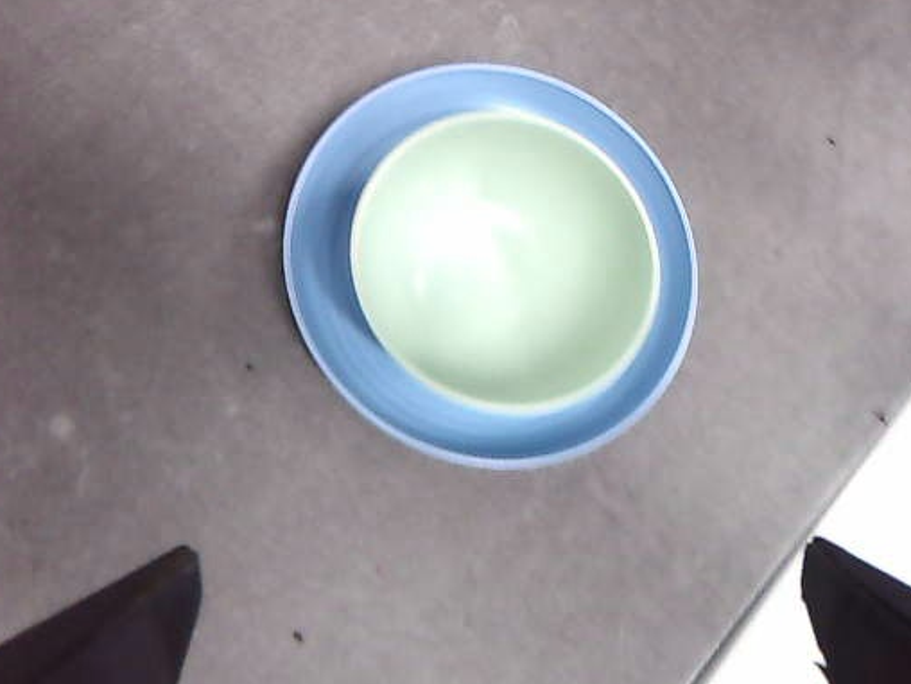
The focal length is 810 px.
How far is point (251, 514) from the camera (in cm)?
36.2
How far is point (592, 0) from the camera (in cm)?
45.7
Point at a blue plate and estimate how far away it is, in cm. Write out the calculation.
Position in the image: (458, 431)
Edges: (284, 266), (694, 266)
Size in the image = 694 - 284 = 410 px
Physical size ≈ 20.2 cm
Distance = focal length · physical size / size in the image = 810 · 20.2 / 410 = 39.9 cm
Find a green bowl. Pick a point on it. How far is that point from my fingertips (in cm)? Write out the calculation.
Where the fingertips would meet: pixel (511, 564), depth ≈ 12.3 cm
Green bowl: pixel (504, 252), depth ≈ 40.5 cm
Ahead = object depth - fingertip depth = 40.5 - 12.3 = 28.2 cm
Right of the fingertips ≈ -0.1 cm
Down from the fingertips ≈ -8.8 cm
Total distance = √(ahead² + right² + down²) = √(28.2² + (-0.1)² + (-8.8)²) = 29.5 cm
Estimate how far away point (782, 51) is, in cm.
47.9
